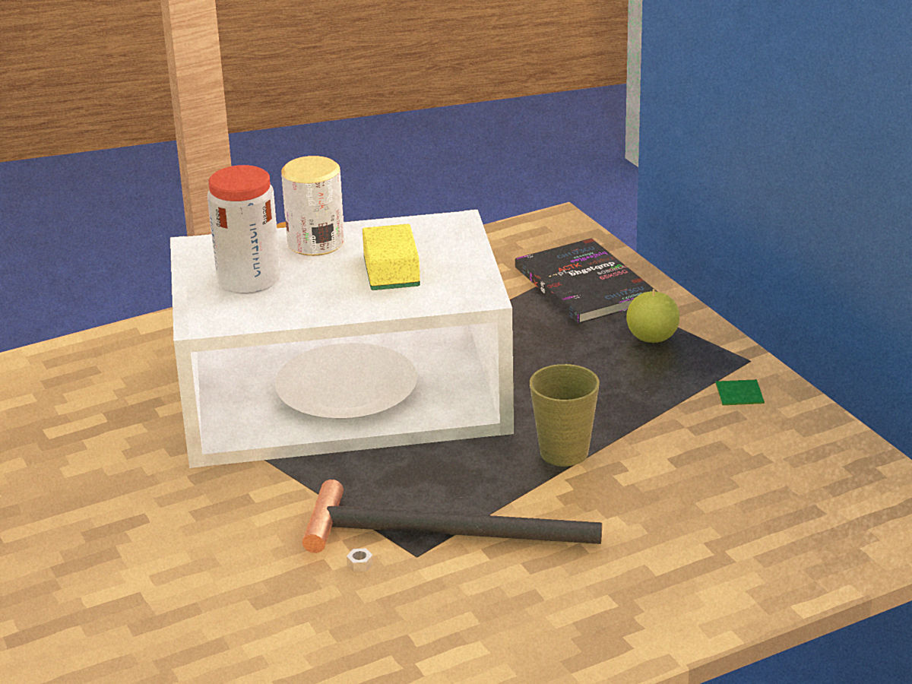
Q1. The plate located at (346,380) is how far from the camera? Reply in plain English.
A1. 2.4 m, roughly.

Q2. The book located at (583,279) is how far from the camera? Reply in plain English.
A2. 2.7 m, roughly.

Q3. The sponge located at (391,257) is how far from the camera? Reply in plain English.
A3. 2.3 m, roughly.

